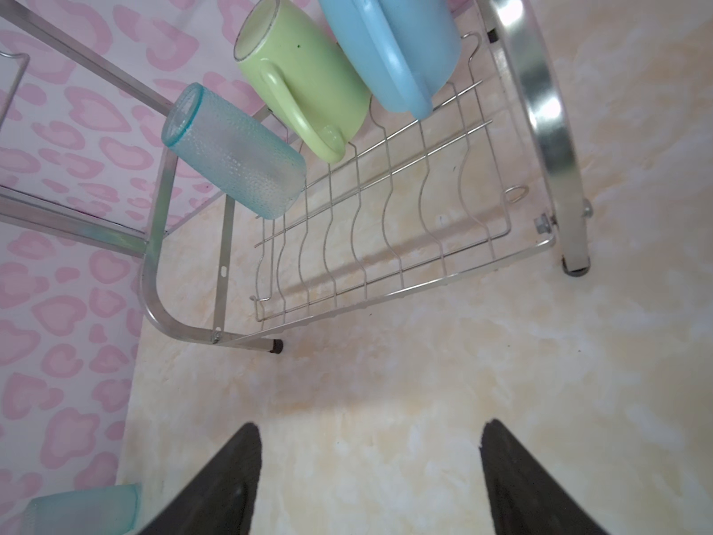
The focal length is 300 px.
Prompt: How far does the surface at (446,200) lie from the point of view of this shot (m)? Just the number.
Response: 0.277

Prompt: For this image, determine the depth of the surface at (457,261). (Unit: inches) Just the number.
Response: 10.1

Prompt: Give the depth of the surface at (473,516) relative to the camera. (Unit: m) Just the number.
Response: 0.203

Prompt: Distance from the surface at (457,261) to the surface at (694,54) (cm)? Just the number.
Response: 19.9

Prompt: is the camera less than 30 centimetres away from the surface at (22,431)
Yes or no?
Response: no

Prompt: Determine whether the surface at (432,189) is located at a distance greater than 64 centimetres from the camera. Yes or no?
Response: no

